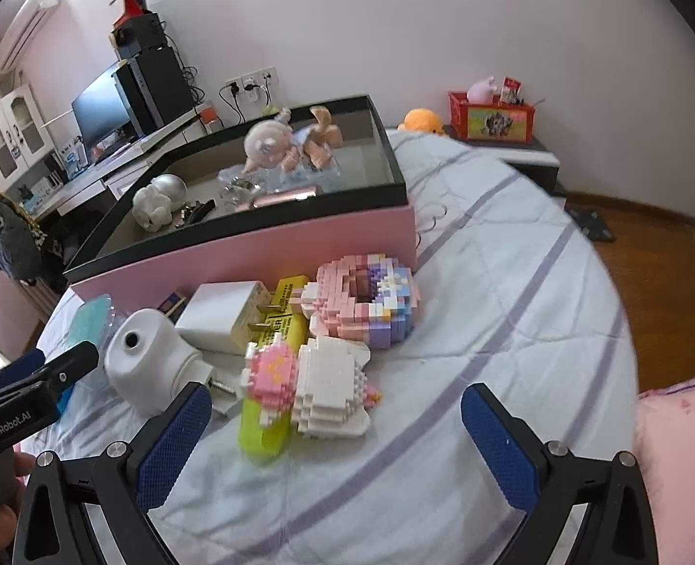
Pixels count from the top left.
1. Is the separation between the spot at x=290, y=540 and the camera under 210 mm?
Yes
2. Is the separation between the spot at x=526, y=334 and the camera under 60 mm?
No
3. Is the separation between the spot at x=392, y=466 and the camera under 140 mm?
Yes
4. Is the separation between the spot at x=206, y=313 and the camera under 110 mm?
No
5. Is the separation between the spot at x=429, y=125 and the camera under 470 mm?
No
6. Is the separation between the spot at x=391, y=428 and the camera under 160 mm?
Yes
